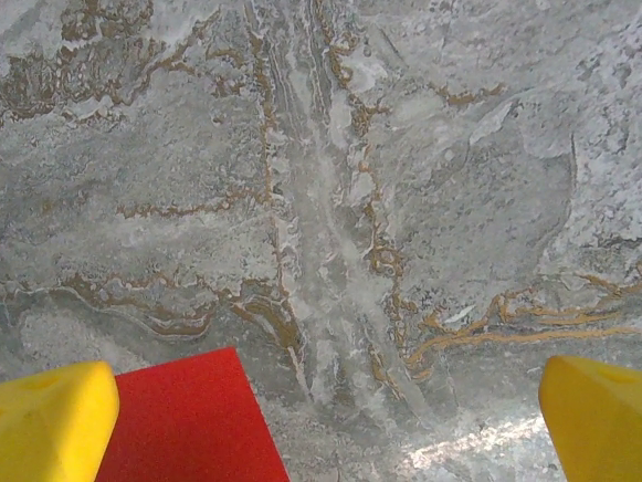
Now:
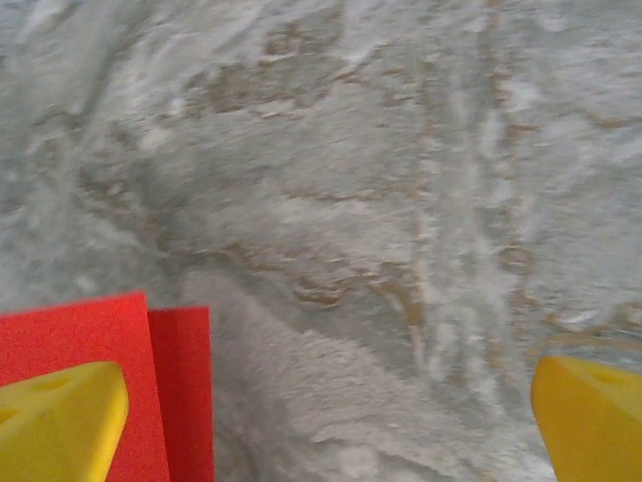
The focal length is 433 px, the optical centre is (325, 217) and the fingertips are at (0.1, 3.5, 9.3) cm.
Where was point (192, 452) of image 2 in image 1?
out of view
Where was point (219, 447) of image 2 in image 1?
out of view
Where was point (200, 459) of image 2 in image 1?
out of view
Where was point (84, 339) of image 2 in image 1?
out of view
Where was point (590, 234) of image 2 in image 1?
[456, 225]
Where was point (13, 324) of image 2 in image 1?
out of view
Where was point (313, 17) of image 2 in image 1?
out of view
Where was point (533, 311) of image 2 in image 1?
[410, 315]
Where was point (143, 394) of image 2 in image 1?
out of view
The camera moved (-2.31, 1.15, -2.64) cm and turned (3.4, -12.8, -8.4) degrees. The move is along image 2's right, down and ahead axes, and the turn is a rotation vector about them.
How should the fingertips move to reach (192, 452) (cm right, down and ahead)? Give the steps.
Match in image 1: out of view, so can't triangulate
Depth ≈ 18.6 cm
Right of the camera = (x − centre x) × depth / focal length = (192 − 325) × 18.6 / 433 = -5.7 cm
Down from the camera = (y − centre y) × depth / focal length = (452 − 217) × 18.6 / 433 = 10.1 cm
Offset = (right, down, depth) − fingertips = (-5.7, 10.1, 18.6) − (0.1, 3.5, 9.3) = (-5.8, 6.6, 9.3) cm
Is that point where the fingertips would close? no
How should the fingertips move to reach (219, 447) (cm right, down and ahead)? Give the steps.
Match in image 1: out of view, so can't triangulate
Depth ≈ 26.8 cm
Right of the camera ≈ -6.6 cm
Down from the camera ≈ 14.4 cm
Offset = (right, down, depth) − fingertips = (-6.6, 14.4, 26.8) − (0.1, 3.5, 9.3) = (-6.7, 10.9, 17.5) cm
Is that point where the fingertips would close? no
